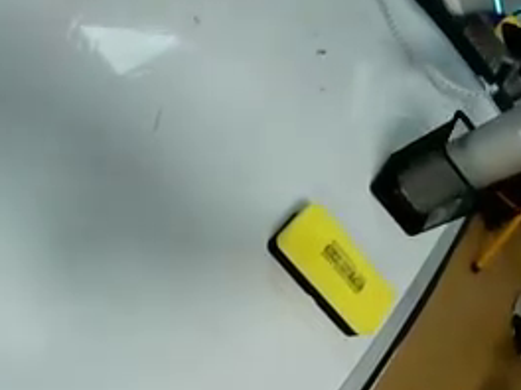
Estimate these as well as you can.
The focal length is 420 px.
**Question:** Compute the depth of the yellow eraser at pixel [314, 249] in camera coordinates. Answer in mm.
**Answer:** Estimated at 314 millimetres.

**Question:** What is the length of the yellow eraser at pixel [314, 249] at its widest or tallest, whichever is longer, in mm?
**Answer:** Roughly 111 millimetres.

